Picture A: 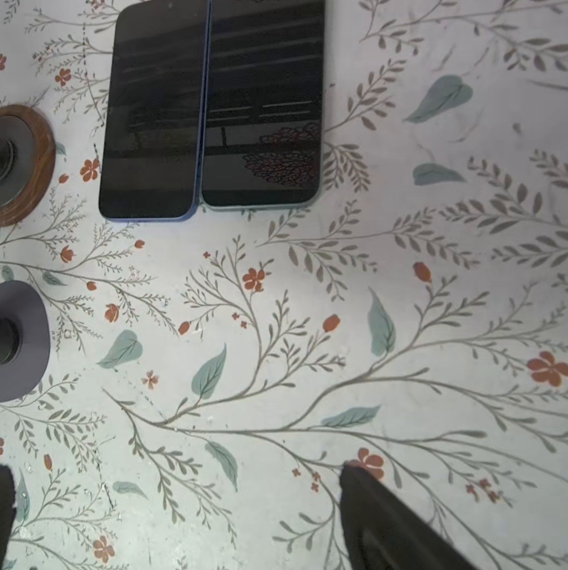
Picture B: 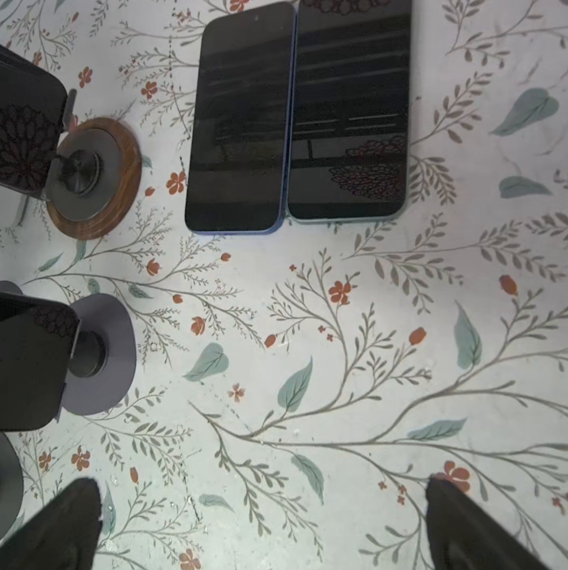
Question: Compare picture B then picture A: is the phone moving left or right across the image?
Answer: Left.

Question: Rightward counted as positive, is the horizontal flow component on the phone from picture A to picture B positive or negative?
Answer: Positive.

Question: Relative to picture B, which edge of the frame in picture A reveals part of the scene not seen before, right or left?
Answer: Right.

